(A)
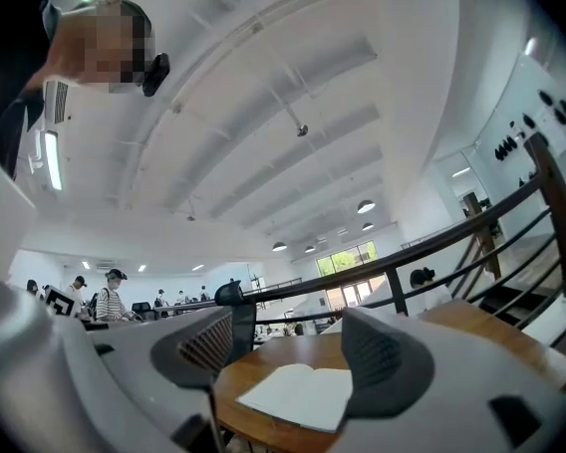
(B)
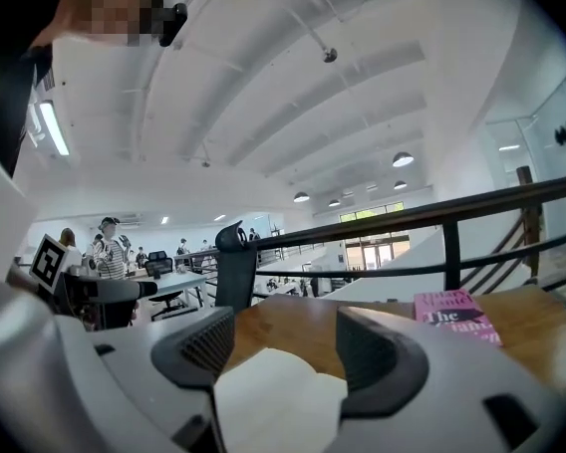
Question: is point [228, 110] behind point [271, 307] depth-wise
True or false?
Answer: true

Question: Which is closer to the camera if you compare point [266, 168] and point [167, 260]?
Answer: point [167, 260]

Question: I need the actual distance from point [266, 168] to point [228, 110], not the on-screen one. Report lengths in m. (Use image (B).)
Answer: 3.01

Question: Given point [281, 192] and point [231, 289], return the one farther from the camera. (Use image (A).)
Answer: point [281, 192]

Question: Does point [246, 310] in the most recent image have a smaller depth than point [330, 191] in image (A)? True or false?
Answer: true

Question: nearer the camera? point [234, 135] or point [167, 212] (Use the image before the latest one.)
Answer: point [234, 135]

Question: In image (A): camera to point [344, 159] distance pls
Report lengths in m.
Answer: 3.93

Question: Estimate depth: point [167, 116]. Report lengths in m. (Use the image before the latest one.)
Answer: 1.52

